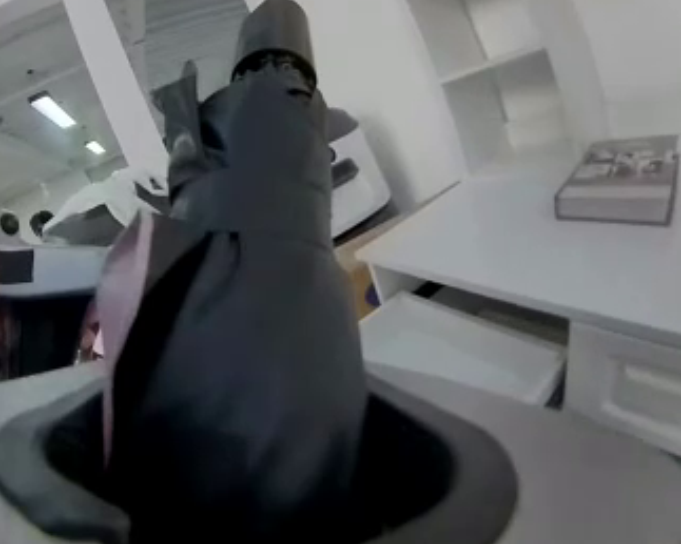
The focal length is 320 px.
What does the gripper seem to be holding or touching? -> It seems to be holding a dark, folded umbrella.
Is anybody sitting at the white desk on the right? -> No, nobody is sitting at the white desk.
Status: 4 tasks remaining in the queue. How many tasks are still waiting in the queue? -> There are 4 tasks remaining in the queue.
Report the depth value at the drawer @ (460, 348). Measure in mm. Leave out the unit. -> 602
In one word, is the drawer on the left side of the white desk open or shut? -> Open
